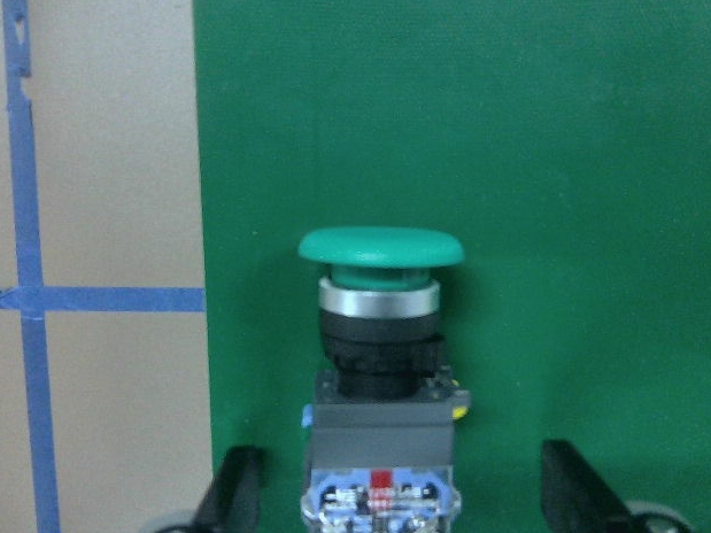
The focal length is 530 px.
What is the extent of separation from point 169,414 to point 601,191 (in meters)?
0.182

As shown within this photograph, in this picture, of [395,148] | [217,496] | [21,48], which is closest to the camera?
[217,496]

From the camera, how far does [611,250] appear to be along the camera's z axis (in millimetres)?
142

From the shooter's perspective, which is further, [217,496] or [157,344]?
[157,344]

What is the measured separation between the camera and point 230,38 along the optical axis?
5.46 inches

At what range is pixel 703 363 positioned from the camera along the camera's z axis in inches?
5.66

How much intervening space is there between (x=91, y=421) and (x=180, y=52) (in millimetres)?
154

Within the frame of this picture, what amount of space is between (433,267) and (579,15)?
0.075 meters

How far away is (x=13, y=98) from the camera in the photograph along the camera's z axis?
0.691 ft

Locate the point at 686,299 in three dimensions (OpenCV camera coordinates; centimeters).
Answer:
(8.9, 0.9, 14.2)

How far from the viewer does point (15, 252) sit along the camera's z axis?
0.216 m

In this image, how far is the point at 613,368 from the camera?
0.475ft

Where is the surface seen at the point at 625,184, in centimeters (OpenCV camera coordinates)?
(7.1, -2.2, 14.0)

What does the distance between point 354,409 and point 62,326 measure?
0.151m

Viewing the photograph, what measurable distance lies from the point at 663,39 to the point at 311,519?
0.150 meters

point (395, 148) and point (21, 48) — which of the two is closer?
point (395, 148)

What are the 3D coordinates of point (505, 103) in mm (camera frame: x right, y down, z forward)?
(39, -42, 139)

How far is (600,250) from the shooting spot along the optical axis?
142mm

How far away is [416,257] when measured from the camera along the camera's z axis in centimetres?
12.6

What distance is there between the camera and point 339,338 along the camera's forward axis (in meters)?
0.130

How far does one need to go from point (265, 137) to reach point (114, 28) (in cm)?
11.2

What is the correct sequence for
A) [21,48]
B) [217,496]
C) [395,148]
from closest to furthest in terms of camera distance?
[217,496], [395,148], [21,48]
